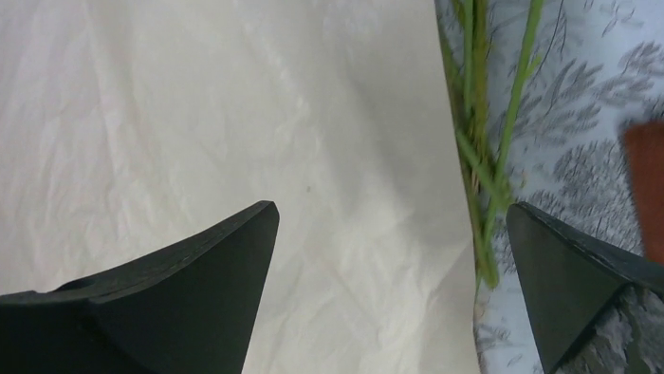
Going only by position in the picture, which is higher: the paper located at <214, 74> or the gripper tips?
the paper located at <214, 74>

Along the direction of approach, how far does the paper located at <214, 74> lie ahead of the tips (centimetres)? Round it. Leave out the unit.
14

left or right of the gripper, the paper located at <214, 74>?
left

